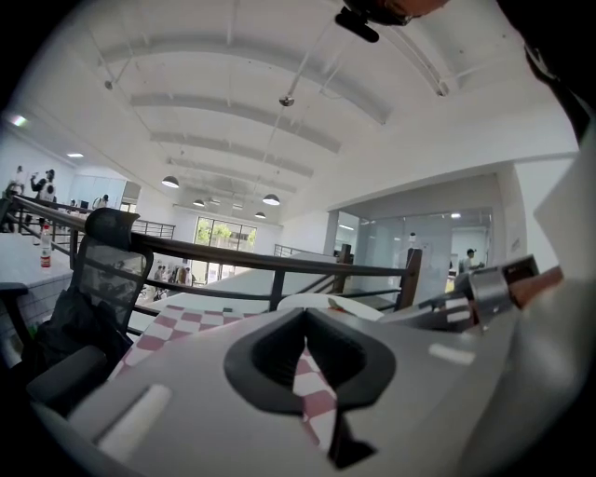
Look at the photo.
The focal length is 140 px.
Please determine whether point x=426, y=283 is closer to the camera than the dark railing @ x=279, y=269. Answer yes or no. no
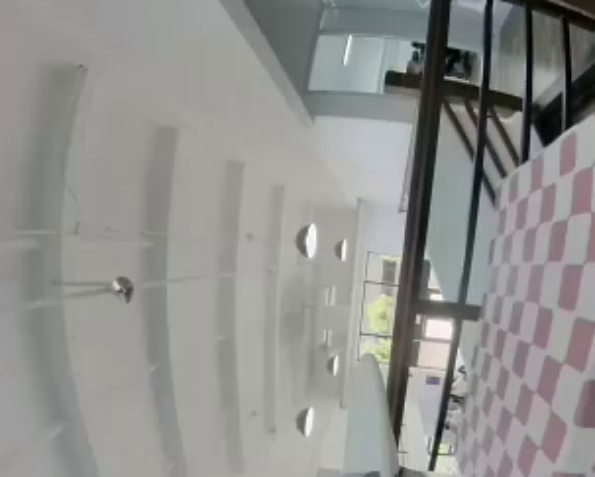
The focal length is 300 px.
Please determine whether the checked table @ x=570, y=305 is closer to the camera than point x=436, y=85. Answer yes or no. yes
